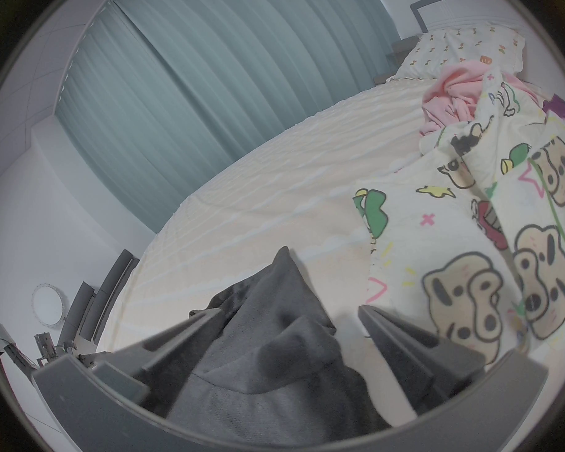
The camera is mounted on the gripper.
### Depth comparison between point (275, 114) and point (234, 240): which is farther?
Point (275, 114) is further away.

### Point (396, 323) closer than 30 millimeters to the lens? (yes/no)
No.

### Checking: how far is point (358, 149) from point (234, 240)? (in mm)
Looks like 260 millimeters.

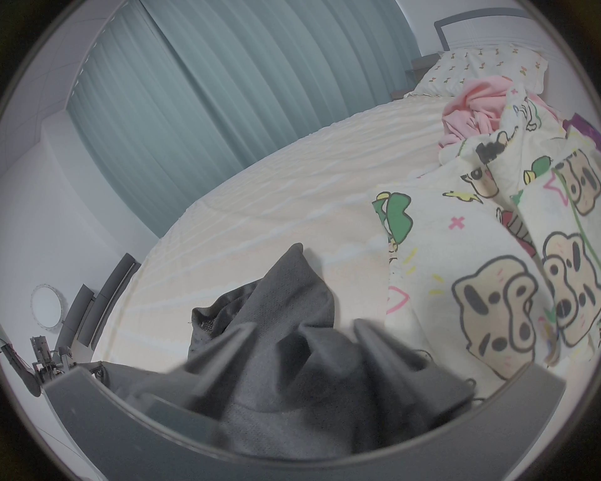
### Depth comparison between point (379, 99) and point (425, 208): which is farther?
Point (379, 99) is further away.

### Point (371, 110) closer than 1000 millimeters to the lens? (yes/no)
Yes.

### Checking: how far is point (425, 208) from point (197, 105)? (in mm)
Looks like 1558 millimeters.

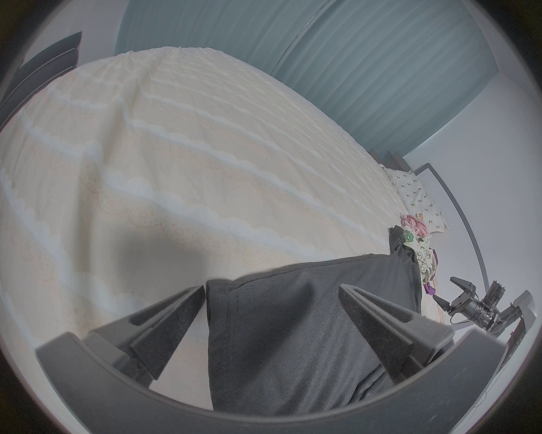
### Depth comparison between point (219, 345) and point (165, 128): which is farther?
Point (165, 128) is further away.

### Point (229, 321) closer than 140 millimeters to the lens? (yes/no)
Yes.

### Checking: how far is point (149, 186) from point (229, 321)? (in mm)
Looks like 114 millimeters.

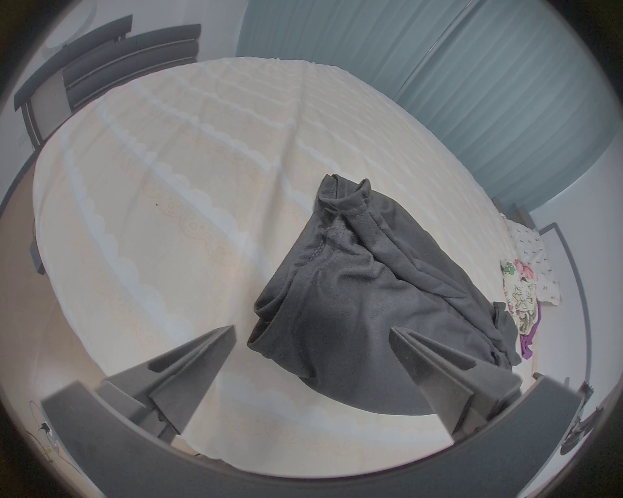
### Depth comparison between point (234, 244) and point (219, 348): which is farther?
Point (234, 244) is further away.

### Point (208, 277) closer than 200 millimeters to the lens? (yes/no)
Yes.

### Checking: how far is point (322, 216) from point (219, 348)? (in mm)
Looks like 129 millimeters.

